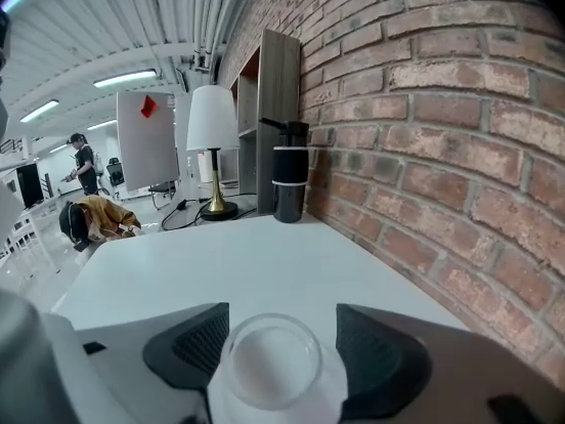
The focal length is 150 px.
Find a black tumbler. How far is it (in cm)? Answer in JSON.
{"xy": [291, 155], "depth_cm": 33.3}
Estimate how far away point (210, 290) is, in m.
0.21
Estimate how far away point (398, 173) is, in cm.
22.1
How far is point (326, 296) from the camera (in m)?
0.21
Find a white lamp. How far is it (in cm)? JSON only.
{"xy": [211, 124], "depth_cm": 34.1}
